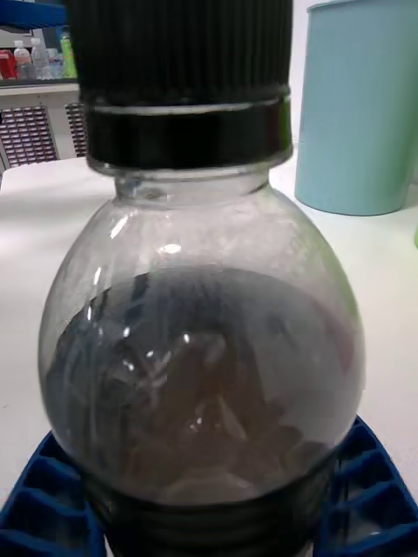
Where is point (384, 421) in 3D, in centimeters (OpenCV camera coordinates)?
(10.1, 7.9, 19.0)

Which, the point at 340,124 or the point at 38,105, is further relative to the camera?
the point at 38,105

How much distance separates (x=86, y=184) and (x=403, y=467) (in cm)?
58.9

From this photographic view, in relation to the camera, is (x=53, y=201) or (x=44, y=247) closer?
(x=44, y=247)

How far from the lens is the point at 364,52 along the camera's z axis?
1.126 feet

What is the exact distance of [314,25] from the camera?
37.0 cm

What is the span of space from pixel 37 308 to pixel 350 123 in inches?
14.95

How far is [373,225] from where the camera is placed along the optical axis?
40.9 centimetres

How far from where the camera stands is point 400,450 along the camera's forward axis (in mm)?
176

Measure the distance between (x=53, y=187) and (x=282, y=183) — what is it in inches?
15.37

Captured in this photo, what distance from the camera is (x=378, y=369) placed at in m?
0.223

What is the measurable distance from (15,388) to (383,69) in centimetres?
43.8

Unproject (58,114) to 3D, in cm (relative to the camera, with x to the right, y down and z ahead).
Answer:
(-59.0, -67.2, 136.4)

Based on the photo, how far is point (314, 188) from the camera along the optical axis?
1.471 ft

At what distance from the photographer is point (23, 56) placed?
1.377m

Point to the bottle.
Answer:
(205, 331)

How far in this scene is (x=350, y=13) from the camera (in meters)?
0.333

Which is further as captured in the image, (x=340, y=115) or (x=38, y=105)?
(x=38, y=105)
